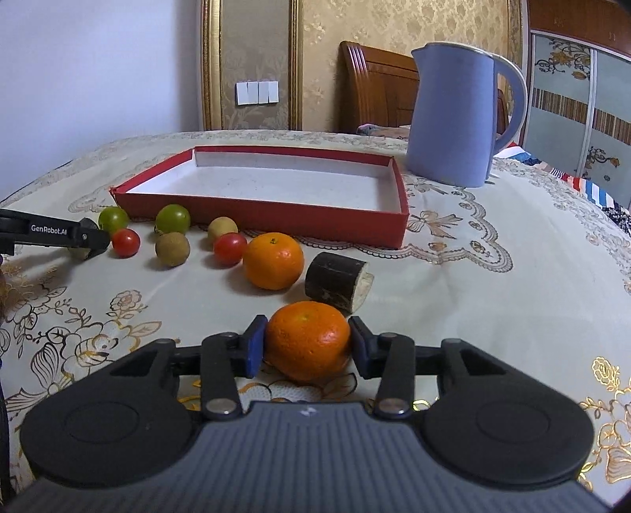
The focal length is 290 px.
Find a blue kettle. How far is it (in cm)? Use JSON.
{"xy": [458, 114], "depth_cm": 36.5}
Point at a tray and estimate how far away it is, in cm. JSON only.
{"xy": [276, 217], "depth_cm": 25.5}
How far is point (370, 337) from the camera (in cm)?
10.4
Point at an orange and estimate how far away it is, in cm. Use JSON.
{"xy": [308, 339], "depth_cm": 11.4}
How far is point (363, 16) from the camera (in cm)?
107.2
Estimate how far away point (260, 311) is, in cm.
18.6
